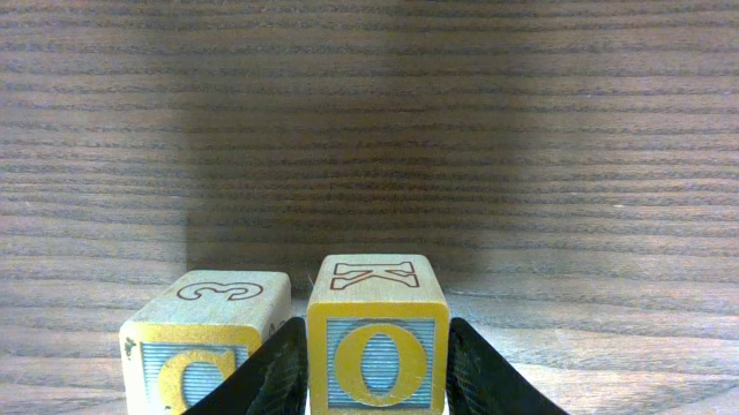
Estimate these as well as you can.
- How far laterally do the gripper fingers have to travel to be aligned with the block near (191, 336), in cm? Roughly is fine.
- left 4 cm
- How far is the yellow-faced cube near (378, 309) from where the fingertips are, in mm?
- 23 mm
